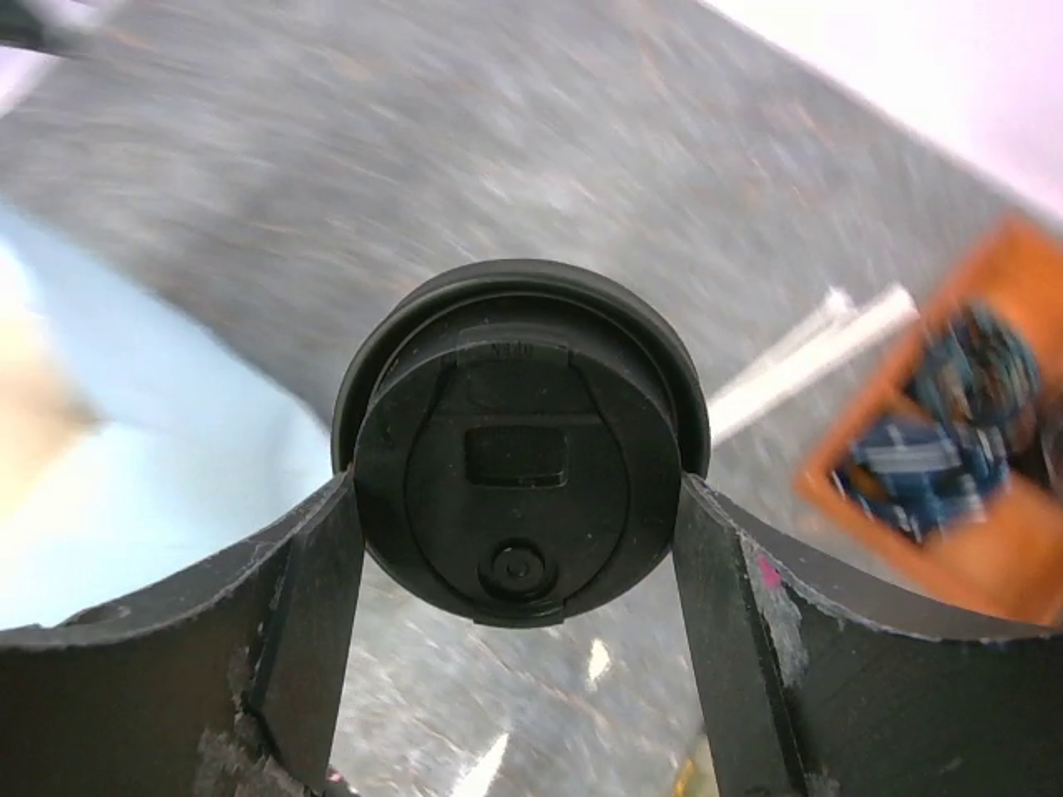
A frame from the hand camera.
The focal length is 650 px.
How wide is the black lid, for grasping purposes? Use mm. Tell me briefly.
78 mm wide.
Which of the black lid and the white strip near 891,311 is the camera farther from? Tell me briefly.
The white strip is farther.
